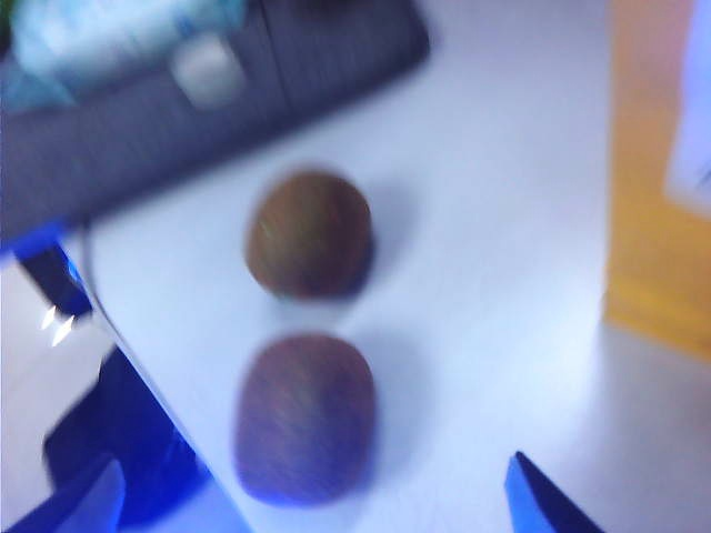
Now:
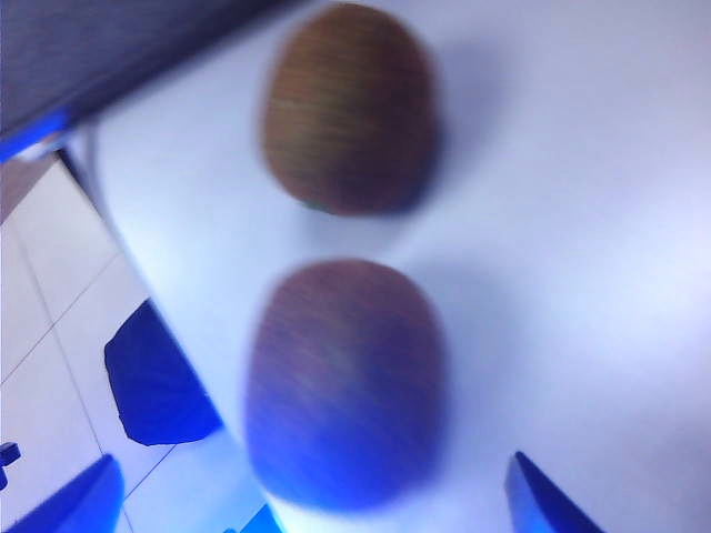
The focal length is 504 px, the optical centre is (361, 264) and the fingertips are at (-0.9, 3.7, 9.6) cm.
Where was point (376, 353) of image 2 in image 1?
[332, 396]
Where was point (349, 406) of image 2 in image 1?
[314, 432]
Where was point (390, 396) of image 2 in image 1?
[342, 425]
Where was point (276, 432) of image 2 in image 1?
[261, 453]
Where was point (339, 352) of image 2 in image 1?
[307, 396]
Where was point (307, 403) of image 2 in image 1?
[285, 431]
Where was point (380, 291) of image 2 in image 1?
[334, 355]
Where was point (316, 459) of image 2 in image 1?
[291, 470]
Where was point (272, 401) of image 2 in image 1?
[259, 431]
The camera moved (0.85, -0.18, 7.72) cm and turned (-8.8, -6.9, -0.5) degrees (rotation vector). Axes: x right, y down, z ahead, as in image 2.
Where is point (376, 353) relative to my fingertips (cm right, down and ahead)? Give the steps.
Same point in image 1: (332, 396)
Lens distortion: small
With the camera's turn undone = (332, 396) rotated by (8.8, 6.9, 0.5) degrees = (392, 316)
Disparity in y = 316 - 353 = -37 px
Pixels from centre = 316 - 264 = 52 px
Depth = (focal length * move down - pixels from centre * move ahead) / disparity = (504 * (-0.18) - 52 * 7.72) / (-37) = (-90.72 - 401.44) / (-37) = -492.16 / (-37) = 13.3 cm
Right of the camera = (x - centre x) * depth / focal length = (376 - 361) * 13.3 / 504 = 0.4 cm
Down from the camera = (y - centre y) * depth / focal length = (353 - 264) * 13.3 / 504 = 2.3 cm
From the fingertips = (right, down, depth) - fingertips = (0.4, 2.3, 13.3) - (-0.9, 3.7, 9.6) = (1.3, -1.4, 3.7) cm
Would closing now pinch that exact spot? no
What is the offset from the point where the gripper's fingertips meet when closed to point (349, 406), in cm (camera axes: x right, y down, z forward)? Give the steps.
Same point in image 1: (314, 432)
Lens distortion: small
With the camera's turn undone = (314, 432) rotated by (8.8, 6.9, 0.5) degrees = (374, 349)
Disparity in y = 349 - 406 = -57 px
Pixels from centre = 349 - 264 = 85 px
Depth = (focal length * move down - pixels from centre * move ahead) / disparity = (504 * (-0.18) - 85 * 7.72) / (-57) = (-90.72 - 656.2) / (-57) = -746.92 / (-57) = 13.1 cm
Right of the camera = (x - centre x) * depth / focal length = (349 - 361) * 13.1 / 504 = -0.3 cm
Down from the camera = (y - centre y) * depth / focal length = (406 - 264) * 13.1 / 504 = 3.7 cm
From the fingertips = (right, down, depth) - fingertips = (-0.3, 3.7, 13.1) - (-0.9, 3.7, 9.6) = (0.6, 0.0, 3.5) cm
Would closing now pinch that exact spot? no
